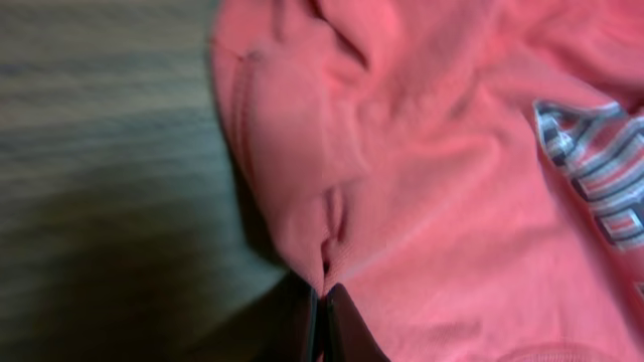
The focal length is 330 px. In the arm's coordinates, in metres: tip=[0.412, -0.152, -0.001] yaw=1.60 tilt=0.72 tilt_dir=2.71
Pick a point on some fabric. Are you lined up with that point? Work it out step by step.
Fabric: at (424, 207)
Going straight down, the gripper lands at: (312, 294)
Error right in the image: about 0.040 m
Error up in the image: about 0.028 m
Image right, in the arm's axes = (cos(yaw), sin(yaw)) = (cos(1.60), sin(1.60)) = (-0.029, 1.000)
Image up, in the arm's axes = (-sin(yaw), cos(yaw)) = (-1.000, -0.029)
Move = error right * image right + error up * image up = 0.040 * (-0.029, 1.000) + 0.028 * (-1.000, -0.029) = (-0.029, 0.039) m
Goal = tip + move = (0.412, -0.152) + (-0.029, 0.039) = (0.383, -0.113) m
Length of the move = sqrt((-0.029)^2 + 0.039^2) = 0.049 m
Lined up (within 0.02 m)? 0.049 >= 0.02, so no
